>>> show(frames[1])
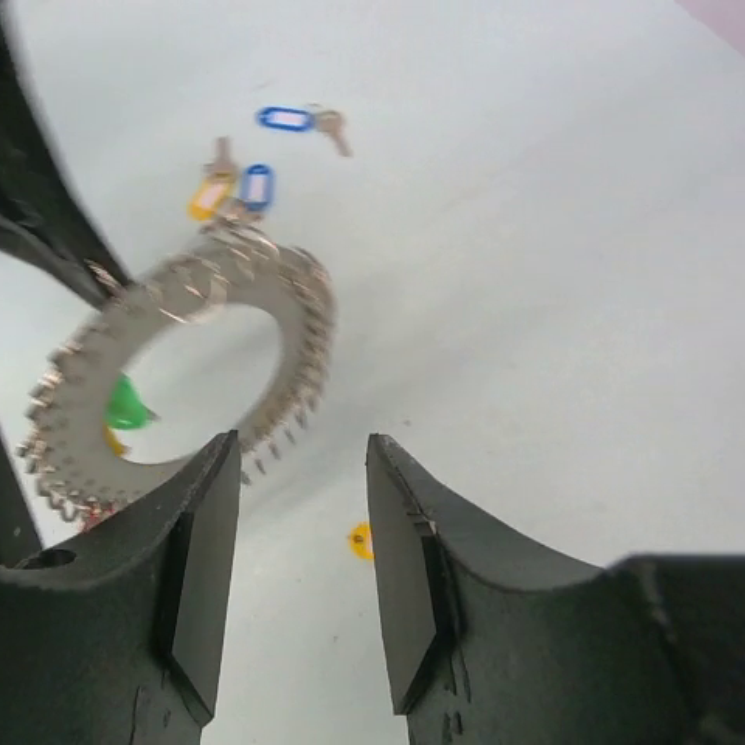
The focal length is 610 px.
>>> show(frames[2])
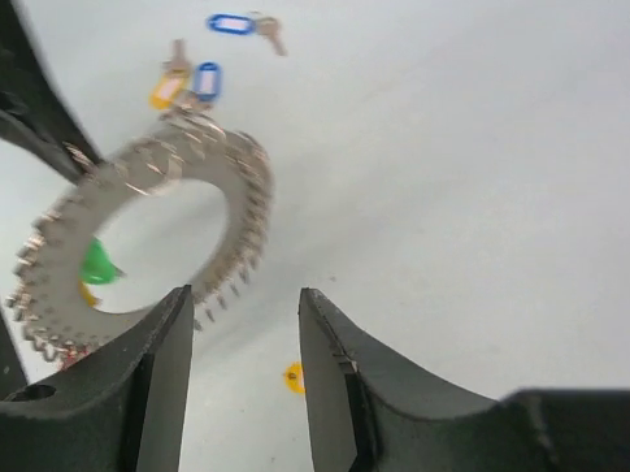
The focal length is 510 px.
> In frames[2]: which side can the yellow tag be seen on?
left
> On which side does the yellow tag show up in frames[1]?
left
